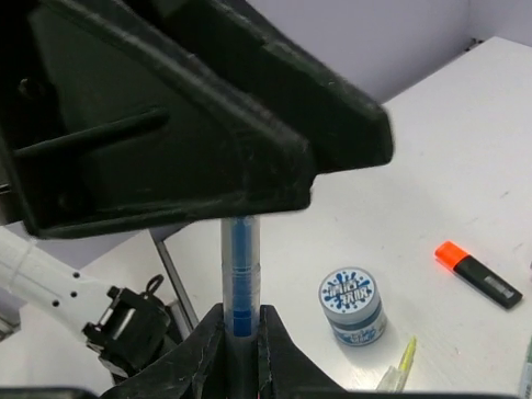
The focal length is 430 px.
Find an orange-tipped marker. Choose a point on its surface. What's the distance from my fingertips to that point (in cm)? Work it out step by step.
Where the fingertips would meet: pixel (243, 315), depth ≈ 14.9 cm
Orange-tipped marker: pixel (452, 257), depth ≈ 50.5 cm
Forward = object depth − fingertip depth = 50.5 − 14.9 = 35.6 cm
Right of the fingertips ≈ 23.1 cm
Down from the fingertips ≈ -2.2 cm
Distance = √(forward² + right² + down²) = √(35.6² + 23.1² + (-2.2)²) = 42.5 cm
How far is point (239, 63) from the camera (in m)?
0.120
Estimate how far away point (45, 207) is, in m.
0.114
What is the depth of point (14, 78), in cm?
10.8
